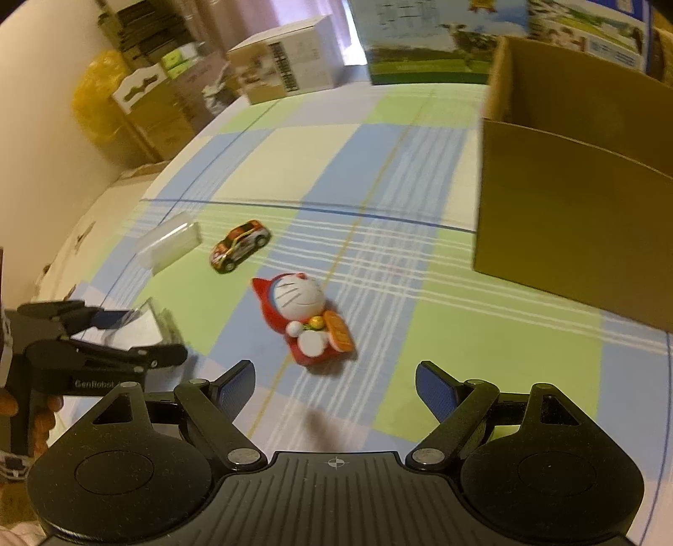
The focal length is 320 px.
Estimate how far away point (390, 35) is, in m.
0.365
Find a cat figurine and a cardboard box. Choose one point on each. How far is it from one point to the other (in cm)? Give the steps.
Cat figurine: at (293, 302), depth ~ 20.1 cm
Cardboard box: at (290, 59), depth ~ 44.4 cm
Offset in the image plane ~ 41.8 cm
Depth offset = 44.4 - 20.1 = 24.3 cm
Total distance = sqrt(offset in the image plane**2 + depth offset**2) = sqrt(41.8**2 + 24.3**2) = 48.4 cm
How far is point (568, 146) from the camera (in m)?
0.105
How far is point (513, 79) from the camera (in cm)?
23.3
